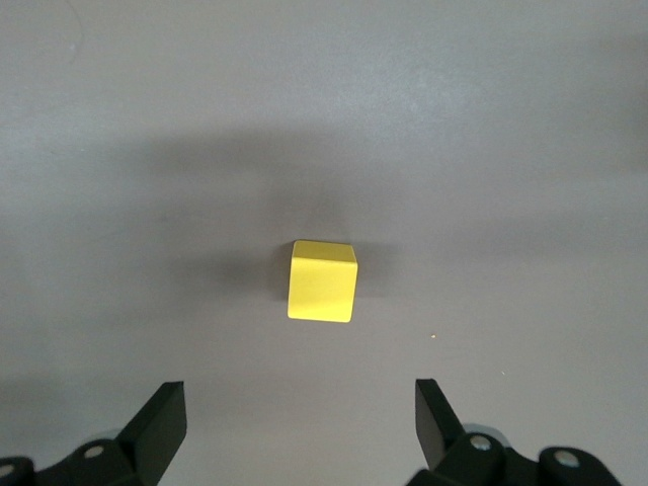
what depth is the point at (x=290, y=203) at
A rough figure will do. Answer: Estimated at 322 millimetres.
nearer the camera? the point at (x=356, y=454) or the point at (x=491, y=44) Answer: The point at (x=491, y=44) is nearer.
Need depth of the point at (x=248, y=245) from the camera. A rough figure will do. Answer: Looks like 332 millimetres.
